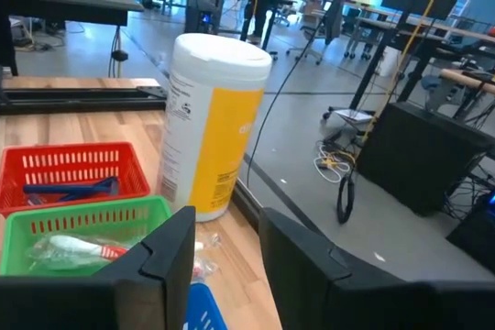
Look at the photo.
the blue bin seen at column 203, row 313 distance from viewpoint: 9.8 inches.
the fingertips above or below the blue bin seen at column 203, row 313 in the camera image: Above.
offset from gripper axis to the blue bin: Left by 0.5 inches and down by 5.8 inches.
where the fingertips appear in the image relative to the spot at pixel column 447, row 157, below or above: Below.
